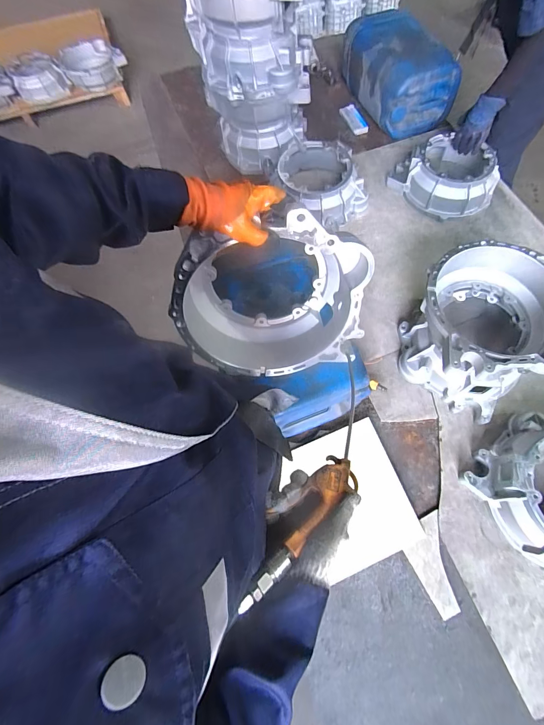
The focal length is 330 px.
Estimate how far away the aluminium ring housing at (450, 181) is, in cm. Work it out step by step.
Edge pixels: (386, 176), (500, 176)
Actual size ~ 38.8 cm
Size in the image = 500 - 386 = 114 px
Distance from the camera = focal length * actual size / size in the image = 330 * 38.8 / 114 = 112.3 cm
